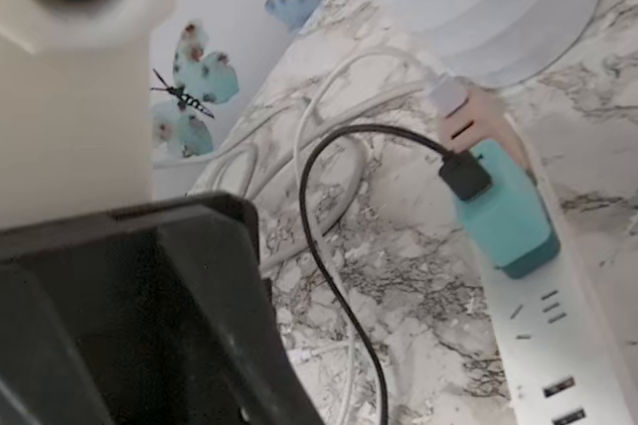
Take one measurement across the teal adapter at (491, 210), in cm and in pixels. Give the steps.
Real size: about 3.7 cm
Opposite edges: (461, 224), (538, 190)
Size in pixels = sqrt((538 - 461)^2 + (224 - 190)^2) = 84 px
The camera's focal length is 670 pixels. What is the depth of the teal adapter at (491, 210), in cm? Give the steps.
Distance from the camera = focal length * real size / size in pixels = 670 * 3.7 / 84 = 29.5 cm
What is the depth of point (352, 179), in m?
0.499
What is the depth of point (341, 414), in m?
0.372
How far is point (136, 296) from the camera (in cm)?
13.4
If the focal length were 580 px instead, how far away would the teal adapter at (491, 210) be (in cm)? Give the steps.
Distance from the camera = focal length * real size / size in pixels = 580 * 3.7 / 84 = 25.5 cm
